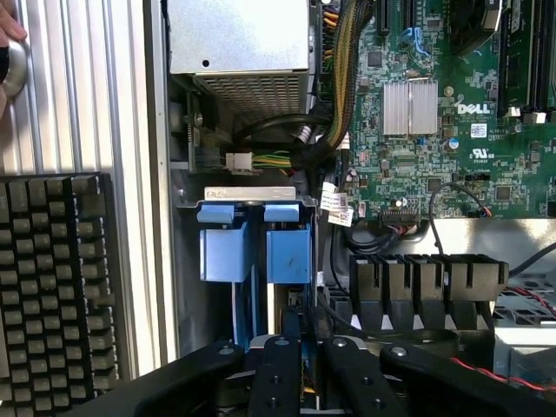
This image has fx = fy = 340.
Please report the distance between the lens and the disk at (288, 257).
16.9 cm

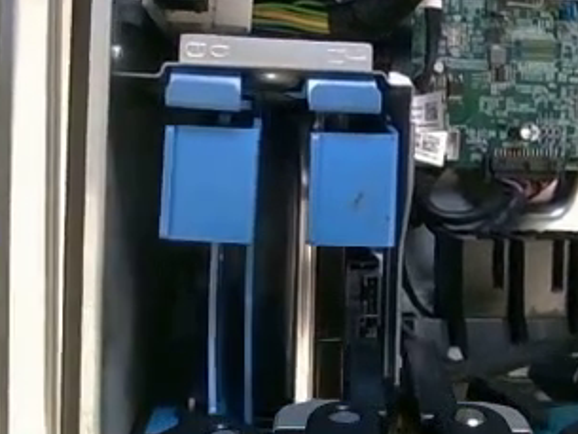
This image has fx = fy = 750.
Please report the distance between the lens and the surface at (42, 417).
34.4 cm

